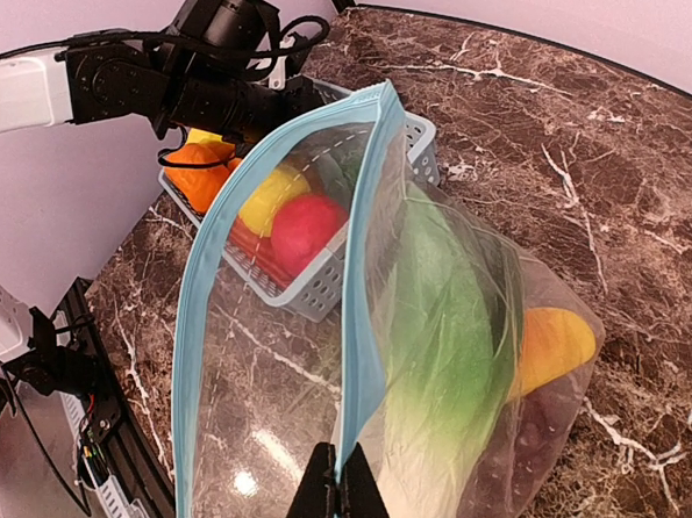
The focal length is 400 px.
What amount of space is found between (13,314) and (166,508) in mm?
274

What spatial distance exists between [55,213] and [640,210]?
0.775 meters

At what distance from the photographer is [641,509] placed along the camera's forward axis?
203mm

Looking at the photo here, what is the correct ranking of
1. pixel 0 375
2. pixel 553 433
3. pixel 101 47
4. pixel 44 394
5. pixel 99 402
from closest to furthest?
pixel 101 47, pixel 553 433, pixel 44 394, pixel 99 402, pixel 0 375

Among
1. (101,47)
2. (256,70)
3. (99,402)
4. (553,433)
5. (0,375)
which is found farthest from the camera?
(0,375)

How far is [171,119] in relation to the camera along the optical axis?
0.940ft

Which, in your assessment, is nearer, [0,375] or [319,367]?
[319,367]

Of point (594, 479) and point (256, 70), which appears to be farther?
point (256, 70)

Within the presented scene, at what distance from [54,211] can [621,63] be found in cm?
85.4

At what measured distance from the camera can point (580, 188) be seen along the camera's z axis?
13.18 inches

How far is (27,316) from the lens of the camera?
35.7cm

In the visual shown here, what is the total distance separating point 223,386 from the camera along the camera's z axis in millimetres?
391

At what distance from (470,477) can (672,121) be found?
16.28 inches

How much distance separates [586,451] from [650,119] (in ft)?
1.130

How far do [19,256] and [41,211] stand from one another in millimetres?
89

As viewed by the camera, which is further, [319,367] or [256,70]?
[319,367]

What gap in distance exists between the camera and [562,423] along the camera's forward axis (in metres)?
0.259

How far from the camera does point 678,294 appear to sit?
258 millimetres

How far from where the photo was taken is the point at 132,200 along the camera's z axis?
61.0cm

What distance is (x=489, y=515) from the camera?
0.804 ft

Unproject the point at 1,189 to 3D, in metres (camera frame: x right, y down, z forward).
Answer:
(-0.518, -0.104, 0.438)

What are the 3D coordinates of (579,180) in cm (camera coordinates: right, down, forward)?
(22.8, -7.6, 33.8)

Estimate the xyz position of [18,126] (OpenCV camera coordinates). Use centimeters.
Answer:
(-24.0, -9.8, 21.2)
